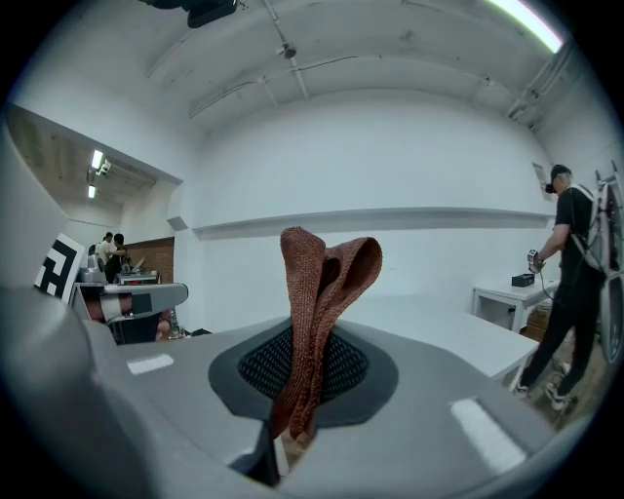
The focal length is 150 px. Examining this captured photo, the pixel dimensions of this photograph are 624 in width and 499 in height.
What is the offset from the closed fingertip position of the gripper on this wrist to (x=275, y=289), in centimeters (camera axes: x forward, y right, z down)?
(125.4, -34.0, 37.0)

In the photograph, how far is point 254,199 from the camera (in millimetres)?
1354

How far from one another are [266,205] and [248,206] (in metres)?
0.214

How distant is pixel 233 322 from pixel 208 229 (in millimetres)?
1167

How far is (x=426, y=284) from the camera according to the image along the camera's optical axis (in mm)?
1045

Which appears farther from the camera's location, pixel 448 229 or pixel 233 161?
pixel 233 161

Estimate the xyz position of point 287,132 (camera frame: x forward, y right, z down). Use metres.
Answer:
(1.358, -0.265, -1.239)

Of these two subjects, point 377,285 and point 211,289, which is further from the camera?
point 211,289

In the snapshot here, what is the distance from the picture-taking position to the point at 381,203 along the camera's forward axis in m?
1.083

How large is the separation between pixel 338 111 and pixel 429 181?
3.849ft

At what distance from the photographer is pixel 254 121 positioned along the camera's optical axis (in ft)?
4.908

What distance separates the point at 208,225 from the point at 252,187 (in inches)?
27.23

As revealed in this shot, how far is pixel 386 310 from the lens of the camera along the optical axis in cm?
110.4

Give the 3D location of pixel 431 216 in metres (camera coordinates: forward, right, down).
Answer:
(1.082, 1.060, -0.258)

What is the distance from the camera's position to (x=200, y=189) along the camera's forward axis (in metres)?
1.593

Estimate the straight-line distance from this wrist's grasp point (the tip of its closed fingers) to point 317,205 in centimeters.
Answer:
116.4

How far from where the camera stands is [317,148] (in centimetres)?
125.6

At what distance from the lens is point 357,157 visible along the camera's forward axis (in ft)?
3.815

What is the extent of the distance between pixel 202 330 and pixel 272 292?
1293 mm

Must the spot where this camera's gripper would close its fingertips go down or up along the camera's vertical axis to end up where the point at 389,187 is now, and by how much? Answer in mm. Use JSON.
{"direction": "up", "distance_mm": 531}

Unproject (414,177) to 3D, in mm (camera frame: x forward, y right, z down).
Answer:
(1034, 874, -578)

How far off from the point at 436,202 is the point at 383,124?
91.8 centimetres

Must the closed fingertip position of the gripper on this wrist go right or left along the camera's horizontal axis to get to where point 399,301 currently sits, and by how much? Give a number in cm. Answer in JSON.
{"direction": "right", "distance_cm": 74.2}

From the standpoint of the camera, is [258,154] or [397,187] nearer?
[397,187]

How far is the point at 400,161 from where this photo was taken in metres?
1.073
